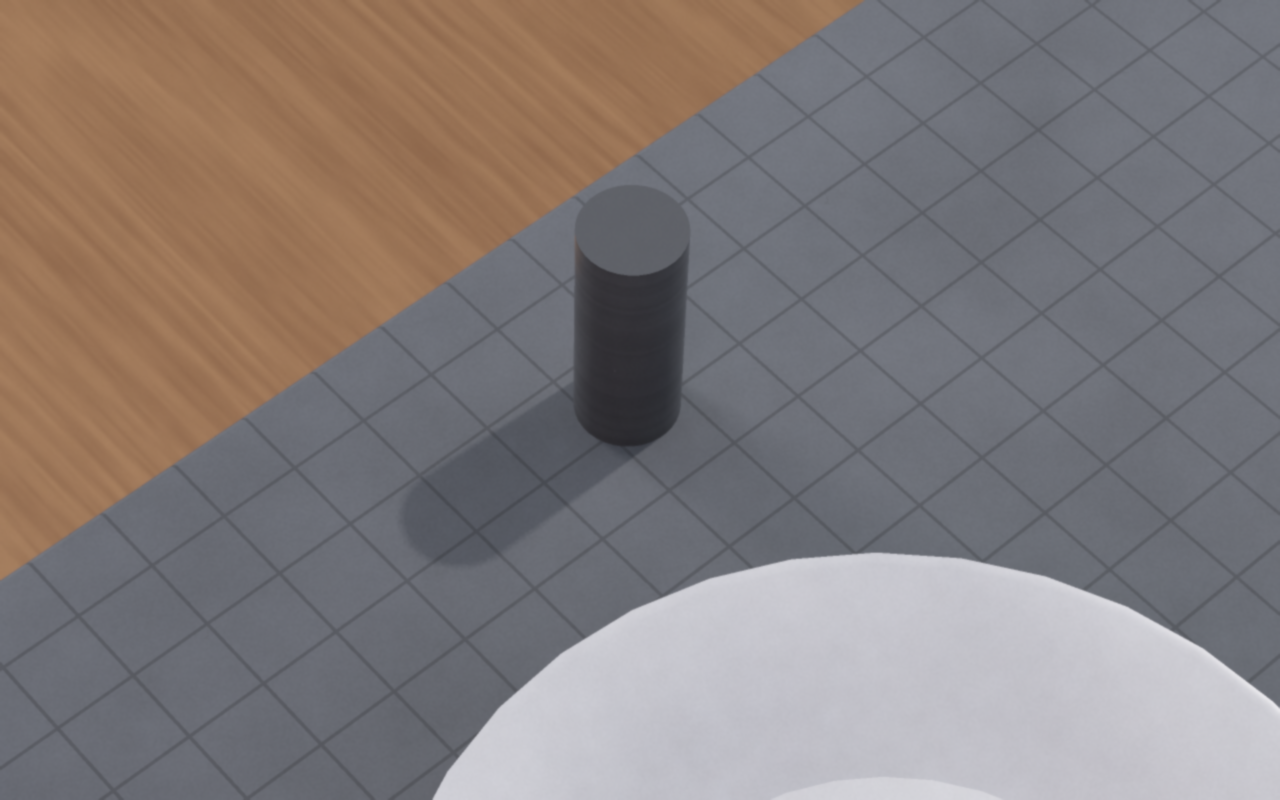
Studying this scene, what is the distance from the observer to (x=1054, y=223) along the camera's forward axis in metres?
0.772

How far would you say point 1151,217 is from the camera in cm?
77.3

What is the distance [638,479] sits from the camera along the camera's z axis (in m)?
0.727

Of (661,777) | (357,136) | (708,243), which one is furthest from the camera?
(357,136)

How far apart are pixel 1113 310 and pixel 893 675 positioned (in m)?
0.121

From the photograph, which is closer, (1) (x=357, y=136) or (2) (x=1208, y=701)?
(2) (x=1208, y=701)

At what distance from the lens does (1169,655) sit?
679mm

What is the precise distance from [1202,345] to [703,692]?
155 mm

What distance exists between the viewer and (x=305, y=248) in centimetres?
154.3

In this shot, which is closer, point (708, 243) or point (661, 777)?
point (661, 777)

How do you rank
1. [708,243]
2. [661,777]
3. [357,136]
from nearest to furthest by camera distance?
1. [661,777]
2. [708,243]
3. [357,136]

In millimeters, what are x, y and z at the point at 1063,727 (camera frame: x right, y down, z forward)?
(88, 68, 679)

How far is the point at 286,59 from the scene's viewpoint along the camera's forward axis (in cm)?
161.1

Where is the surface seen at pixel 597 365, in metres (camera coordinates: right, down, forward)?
(-0.009, -0.007, 0.710)

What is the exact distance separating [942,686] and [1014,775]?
24 mm

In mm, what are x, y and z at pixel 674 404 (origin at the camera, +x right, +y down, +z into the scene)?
(8, 1, 729)

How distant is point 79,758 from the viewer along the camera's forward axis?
68.2cm

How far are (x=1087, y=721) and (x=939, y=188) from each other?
15.4 cm

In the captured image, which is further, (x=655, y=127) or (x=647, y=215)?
(x=655, y=127)

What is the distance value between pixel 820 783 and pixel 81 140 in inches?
38.29

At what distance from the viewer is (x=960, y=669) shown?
68.5 cm

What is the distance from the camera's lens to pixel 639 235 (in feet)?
2.254
